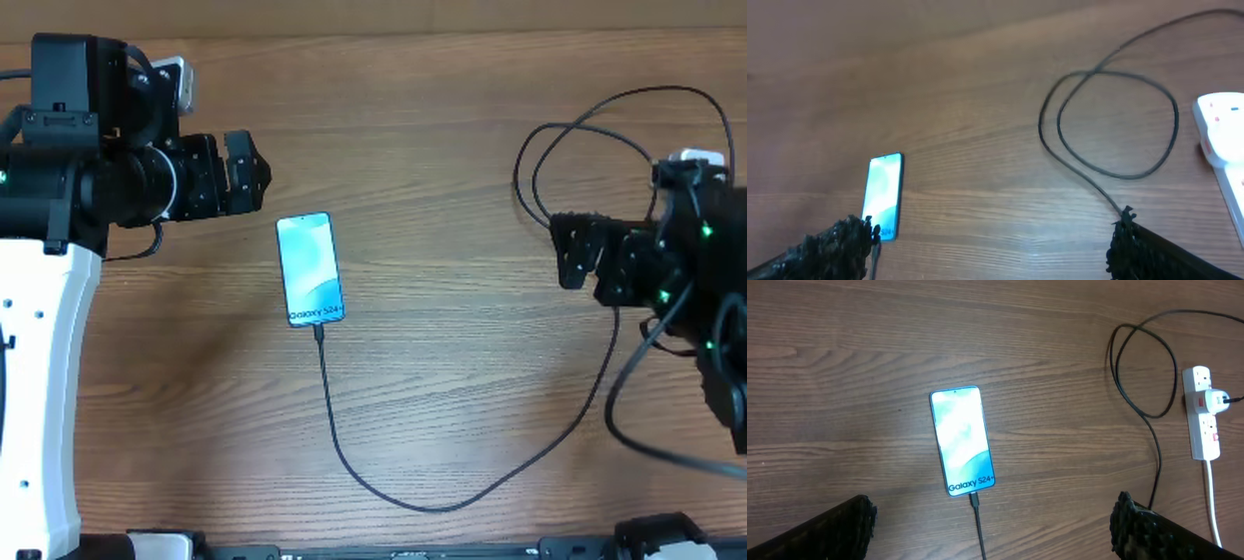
Operator: How long is a straight line from the fingertips to the white socket seen at (1222, 123)? Reply in plain English.
Robot: Straight-line range from the fingertips to the white socket seen at (1222, 123): 34.6 cm.
